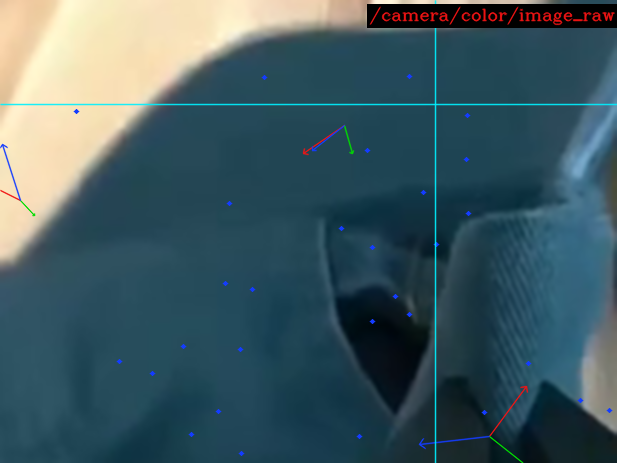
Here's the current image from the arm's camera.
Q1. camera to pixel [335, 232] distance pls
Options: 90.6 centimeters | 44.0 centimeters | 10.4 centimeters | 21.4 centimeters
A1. 21.4 centimeters

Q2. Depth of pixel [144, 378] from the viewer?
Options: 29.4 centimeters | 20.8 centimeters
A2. 20.8 centimeters

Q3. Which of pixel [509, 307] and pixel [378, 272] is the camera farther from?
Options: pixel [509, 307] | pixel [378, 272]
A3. pixel [378, 272]

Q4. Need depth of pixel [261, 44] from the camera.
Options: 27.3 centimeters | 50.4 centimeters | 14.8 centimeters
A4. 27.3 centimeters

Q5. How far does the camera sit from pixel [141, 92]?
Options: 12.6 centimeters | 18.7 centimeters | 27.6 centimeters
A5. 27.6 centimeters

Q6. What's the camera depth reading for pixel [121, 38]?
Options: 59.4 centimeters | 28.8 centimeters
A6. 28.8 centimeters

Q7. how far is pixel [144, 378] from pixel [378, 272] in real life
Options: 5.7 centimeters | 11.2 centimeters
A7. 5.7 centimeters

